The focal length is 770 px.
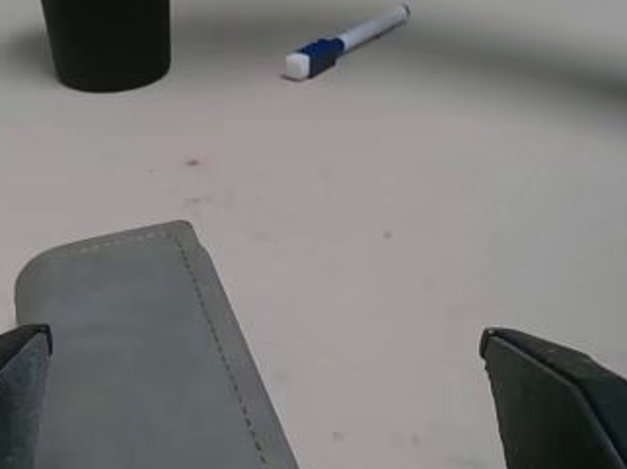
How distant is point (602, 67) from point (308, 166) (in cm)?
17.7

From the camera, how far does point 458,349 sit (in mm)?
228

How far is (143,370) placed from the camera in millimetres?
177

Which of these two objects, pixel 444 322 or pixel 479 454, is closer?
pixel 479 454

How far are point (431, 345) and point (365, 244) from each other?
0.177 ft

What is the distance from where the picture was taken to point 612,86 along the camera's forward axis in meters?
0.384

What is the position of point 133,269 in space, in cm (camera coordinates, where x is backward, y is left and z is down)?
(-20.8, 5.0, 1.0)

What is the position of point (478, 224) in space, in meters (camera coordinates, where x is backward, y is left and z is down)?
(-0.282, -0.057, -0.003)

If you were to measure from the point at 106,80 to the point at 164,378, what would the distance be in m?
0.233

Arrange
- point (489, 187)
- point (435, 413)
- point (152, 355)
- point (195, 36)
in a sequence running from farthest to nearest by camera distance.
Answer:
point (195, 36) → point (489, 187) → point (435, 413) → point (152, 355)

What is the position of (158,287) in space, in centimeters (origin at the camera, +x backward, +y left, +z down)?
(-20.2, 4.2, 1.4)

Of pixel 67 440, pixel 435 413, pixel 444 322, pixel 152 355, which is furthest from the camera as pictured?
pixel 444 322

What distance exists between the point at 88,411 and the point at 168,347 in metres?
0.026

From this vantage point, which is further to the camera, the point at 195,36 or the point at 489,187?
the point at 195,36

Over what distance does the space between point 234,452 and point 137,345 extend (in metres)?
0.041

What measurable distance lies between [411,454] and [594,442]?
0.107 m

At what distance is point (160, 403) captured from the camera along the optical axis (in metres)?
0.169

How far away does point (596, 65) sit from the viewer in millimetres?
406

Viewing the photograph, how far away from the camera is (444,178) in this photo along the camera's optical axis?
0.311 metres

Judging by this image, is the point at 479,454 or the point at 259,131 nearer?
the point at 479,454

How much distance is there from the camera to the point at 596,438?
9.2 cm

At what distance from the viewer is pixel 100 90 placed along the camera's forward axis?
37.2 cm

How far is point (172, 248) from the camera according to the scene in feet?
0.708
